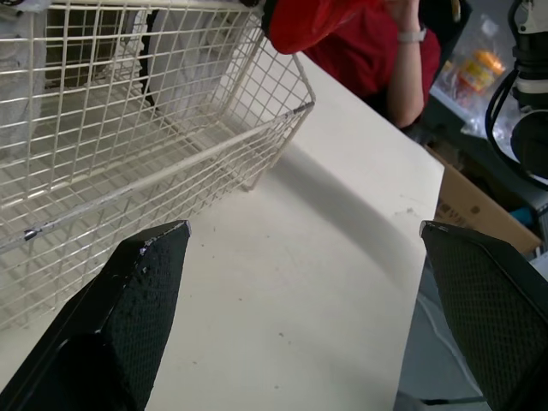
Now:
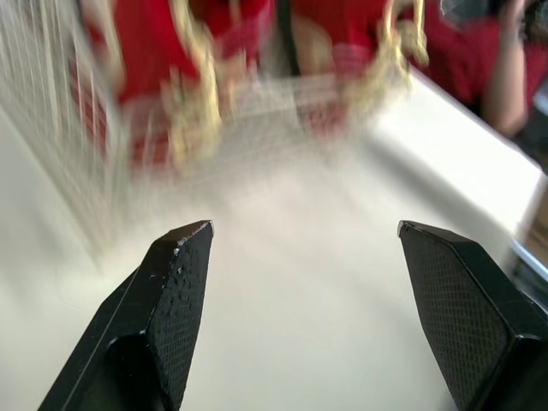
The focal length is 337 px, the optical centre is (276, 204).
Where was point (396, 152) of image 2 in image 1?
[313, 166]
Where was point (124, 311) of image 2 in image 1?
on the gripper
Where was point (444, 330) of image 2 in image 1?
on the gripper
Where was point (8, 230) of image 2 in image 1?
out of view
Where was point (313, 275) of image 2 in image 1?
[236, 336]
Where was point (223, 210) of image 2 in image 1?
hidden
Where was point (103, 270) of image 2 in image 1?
out of view
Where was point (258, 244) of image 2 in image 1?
hidden
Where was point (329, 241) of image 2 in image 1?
[250, 289]
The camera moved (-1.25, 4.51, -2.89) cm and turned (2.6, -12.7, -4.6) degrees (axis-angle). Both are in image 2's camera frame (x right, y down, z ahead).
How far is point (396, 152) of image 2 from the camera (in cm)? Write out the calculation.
Match in image 1: (313, 166)
Lens distortion: small
Without the rotation = (313, 166) rotated by (-2.6, 12.7, 4.6) degrees = (394, 186)
Disparity in y = 186 - 152 = 34 px
Pixels from centre = 186 - 204 = -18 px
Depth = (focal length * move down - pixels from centre * move ahead) / disparity = (337 * 4.51 - (-18) * (-2.89)) / 34 = (1519.87 - 52.02) / 34 = 1467.85 / 34 = 43.2 cm
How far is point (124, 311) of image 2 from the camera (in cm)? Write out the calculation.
Match in image 1: it moves with the camera, so can't triangulate
Estimated depth ≈ 6.0 cm
